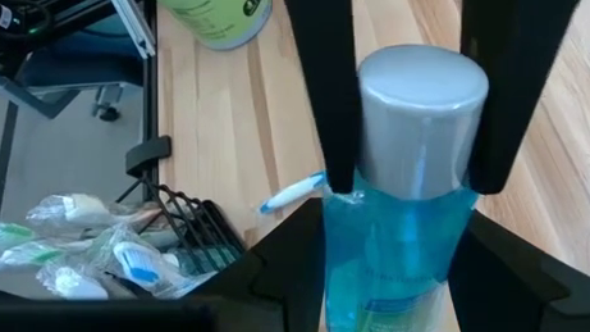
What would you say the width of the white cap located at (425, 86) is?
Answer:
Approximately 1.9 centimeters
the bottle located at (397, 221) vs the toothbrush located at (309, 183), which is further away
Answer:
The toothbrush
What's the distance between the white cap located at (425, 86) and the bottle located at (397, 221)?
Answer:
Approximately 2.6 centimeters
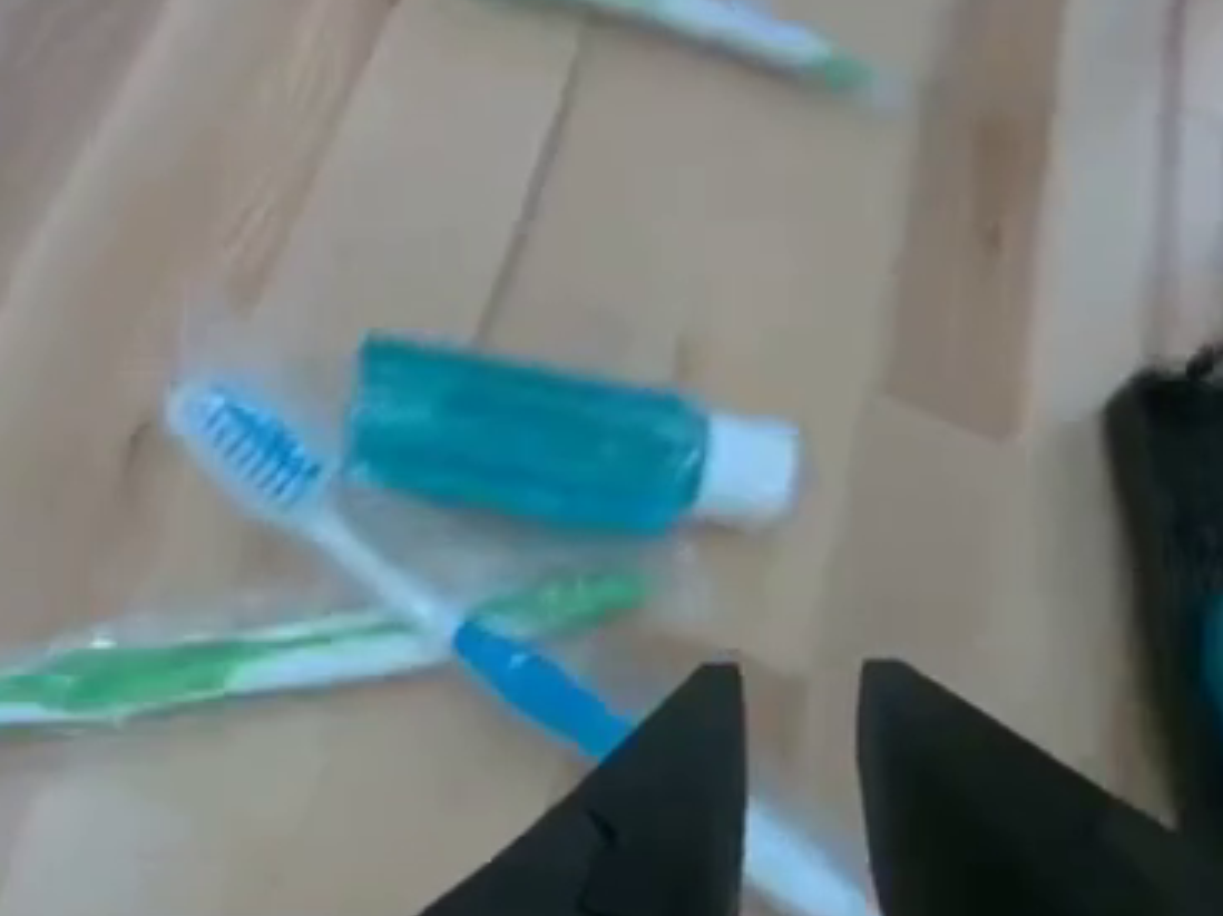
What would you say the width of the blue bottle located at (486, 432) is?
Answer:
Approximately 3.0 centimeters
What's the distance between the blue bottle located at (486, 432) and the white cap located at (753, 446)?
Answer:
Approximately 5.5 centimeters
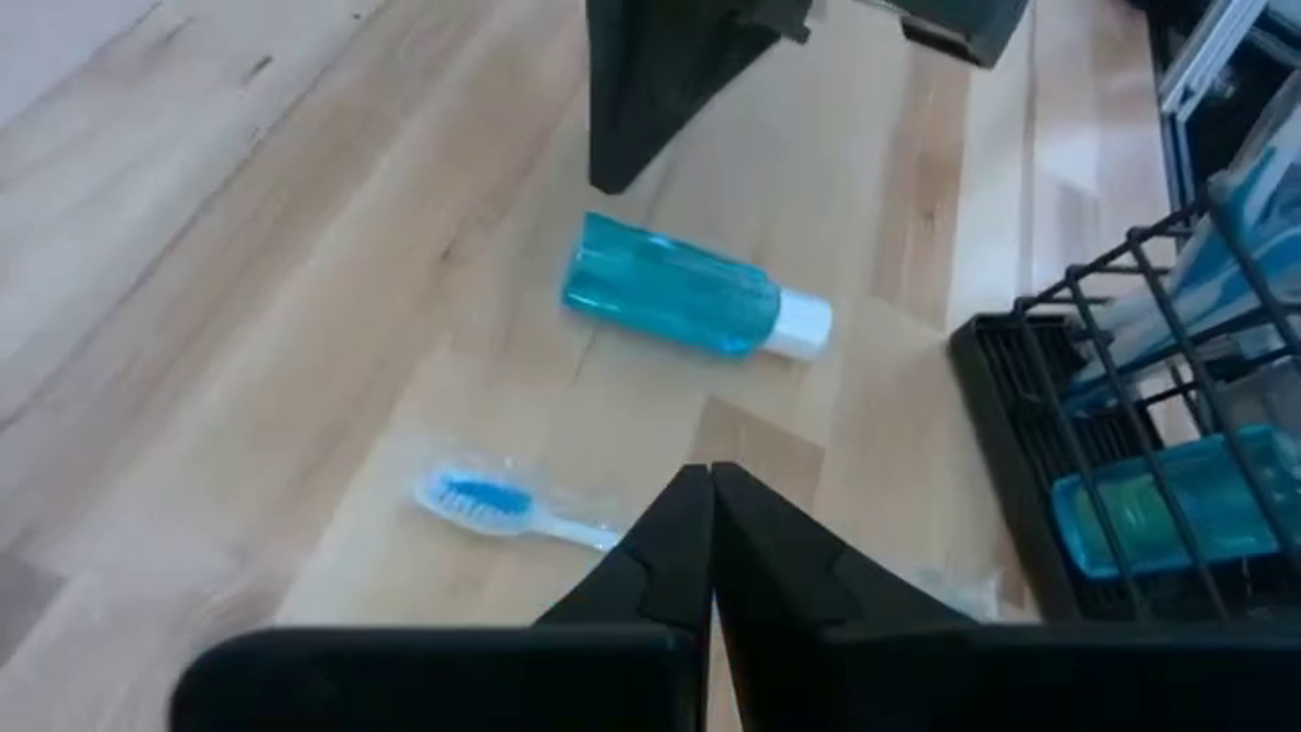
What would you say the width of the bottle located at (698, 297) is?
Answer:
Approximately 3.1 centimeters
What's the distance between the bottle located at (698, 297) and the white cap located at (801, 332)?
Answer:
Approximately 3.9 centimeters
